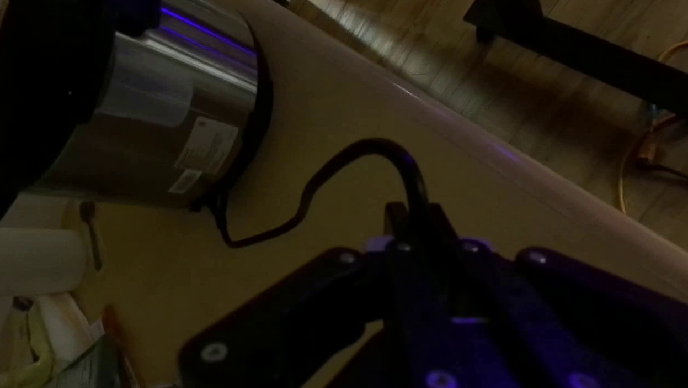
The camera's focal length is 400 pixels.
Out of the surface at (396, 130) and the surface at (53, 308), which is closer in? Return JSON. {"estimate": "surface at (396, 130)"}
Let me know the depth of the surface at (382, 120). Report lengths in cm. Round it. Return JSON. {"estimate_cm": 42}
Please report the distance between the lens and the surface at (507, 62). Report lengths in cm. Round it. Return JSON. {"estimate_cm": 114}
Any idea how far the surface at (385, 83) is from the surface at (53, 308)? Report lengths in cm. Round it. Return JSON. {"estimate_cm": 66}
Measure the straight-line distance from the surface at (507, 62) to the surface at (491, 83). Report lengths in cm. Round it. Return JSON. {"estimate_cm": 7}
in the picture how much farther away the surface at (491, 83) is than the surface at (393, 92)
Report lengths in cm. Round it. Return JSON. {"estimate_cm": 74}
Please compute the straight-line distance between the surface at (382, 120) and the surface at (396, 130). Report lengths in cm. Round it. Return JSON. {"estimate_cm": 2}
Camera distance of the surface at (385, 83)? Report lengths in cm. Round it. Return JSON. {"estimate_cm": 42}
